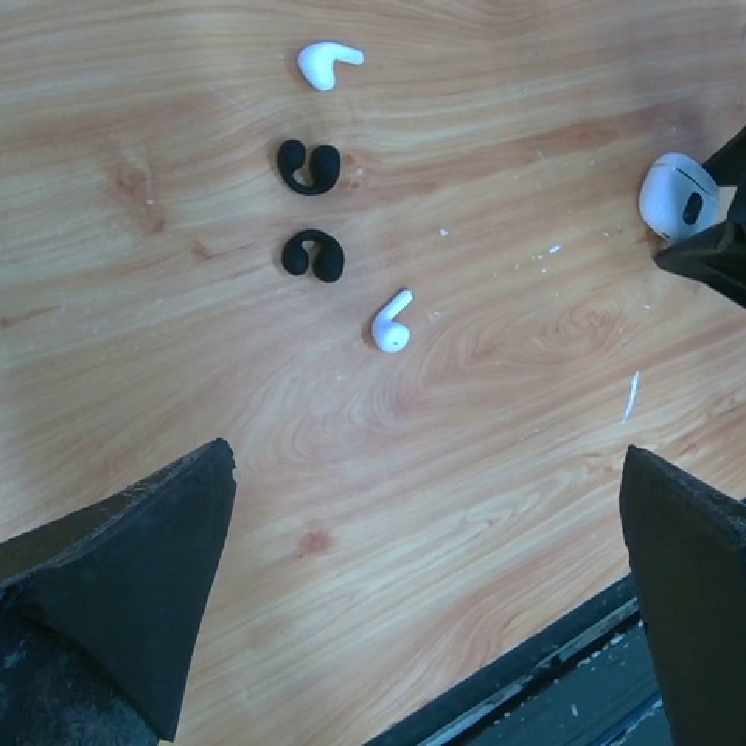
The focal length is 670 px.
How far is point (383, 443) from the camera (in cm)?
32.9
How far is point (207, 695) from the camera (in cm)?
30.1
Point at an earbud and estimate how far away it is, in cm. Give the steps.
Location: (387, 330)
Opposite edges: (389, 352), (393, 299)
Apparent span = √((393 - 389)² + (352 - 299)²) = 53 px
Actual span ≈ 2.5 cm
Distance from the camera = focal length × actual span / apparent span = 670 × 2.5 / 53 = 31.6 cm
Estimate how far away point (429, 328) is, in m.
0.33
